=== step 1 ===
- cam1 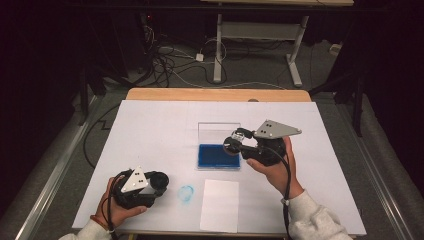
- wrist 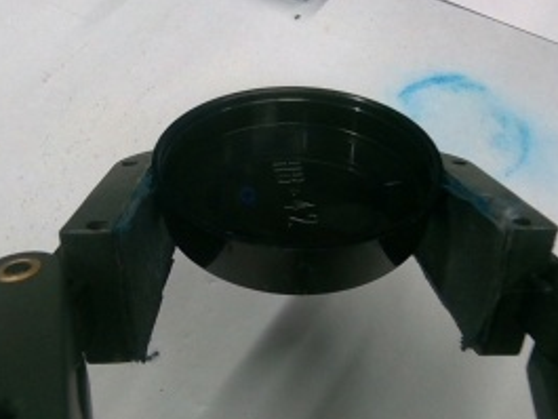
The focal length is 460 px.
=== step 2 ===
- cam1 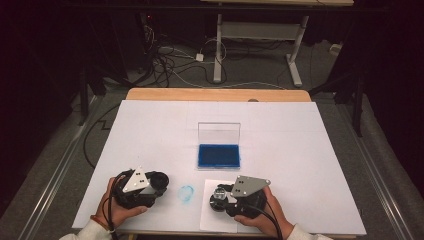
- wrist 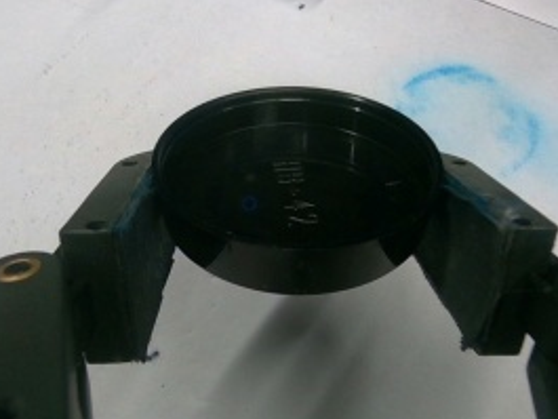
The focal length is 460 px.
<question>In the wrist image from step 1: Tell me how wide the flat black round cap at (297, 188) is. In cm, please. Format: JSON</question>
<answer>{"estimate_cm": 4.9}</answer>
